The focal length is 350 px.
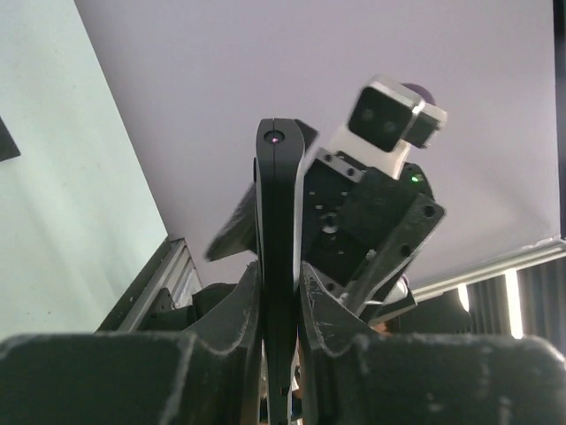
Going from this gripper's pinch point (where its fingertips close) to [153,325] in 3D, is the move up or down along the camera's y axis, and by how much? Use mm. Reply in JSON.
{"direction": "down", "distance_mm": 139}

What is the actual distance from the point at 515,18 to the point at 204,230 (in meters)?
0.794

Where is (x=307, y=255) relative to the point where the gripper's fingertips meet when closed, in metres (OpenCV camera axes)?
(0.018, 0.013, 0.115)

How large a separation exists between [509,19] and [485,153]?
273 mm

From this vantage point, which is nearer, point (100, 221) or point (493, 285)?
point (100, 221)

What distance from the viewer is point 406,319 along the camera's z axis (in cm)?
99.4

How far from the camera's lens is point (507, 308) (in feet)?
5.734

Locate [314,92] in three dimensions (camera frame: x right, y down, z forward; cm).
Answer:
(5.9, -25.5, 71.6)

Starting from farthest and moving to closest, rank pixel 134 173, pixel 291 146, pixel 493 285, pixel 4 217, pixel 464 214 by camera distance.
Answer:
1. pixel 493 285
2. pixel 464 214
3. pixel 134 173
4. pixel 4 217
5. pixel 291 146

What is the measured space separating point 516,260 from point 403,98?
84.1cm

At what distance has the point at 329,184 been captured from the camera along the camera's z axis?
267 millimetres

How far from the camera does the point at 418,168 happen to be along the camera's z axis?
31.5 centimetres

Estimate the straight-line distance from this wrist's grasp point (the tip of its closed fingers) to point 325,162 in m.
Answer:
0.131

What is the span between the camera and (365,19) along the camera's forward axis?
680 millimetres

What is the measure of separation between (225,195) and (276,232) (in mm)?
690

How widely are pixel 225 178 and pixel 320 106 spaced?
0.256 meters

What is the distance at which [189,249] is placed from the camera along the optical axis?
80.8cm

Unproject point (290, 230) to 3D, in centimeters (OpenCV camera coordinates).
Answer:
(0.1, 0.4, 9.5)

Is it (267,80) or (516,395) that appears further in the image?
(267,80)

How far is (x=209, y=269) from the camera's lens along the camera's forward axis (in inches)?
32.77

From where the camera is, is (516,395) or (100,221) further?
(100,221)

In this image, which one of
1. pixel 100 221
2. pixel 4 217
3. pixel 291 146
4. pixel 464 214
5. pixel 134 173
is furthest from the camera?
pixel 464 214

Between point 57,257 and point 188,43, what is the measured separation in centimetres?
49.3

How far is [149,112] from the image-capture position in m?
0.704

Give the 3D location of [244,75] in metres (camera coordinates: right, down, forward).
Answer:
(-0.084, -0.283, 0.698)

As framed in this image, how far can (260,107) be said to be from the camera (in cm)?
71.9

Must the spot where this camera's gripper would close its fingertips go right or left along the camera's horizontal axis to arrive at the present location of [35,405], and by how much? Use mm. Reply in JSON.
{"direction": "left", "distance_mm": 20}
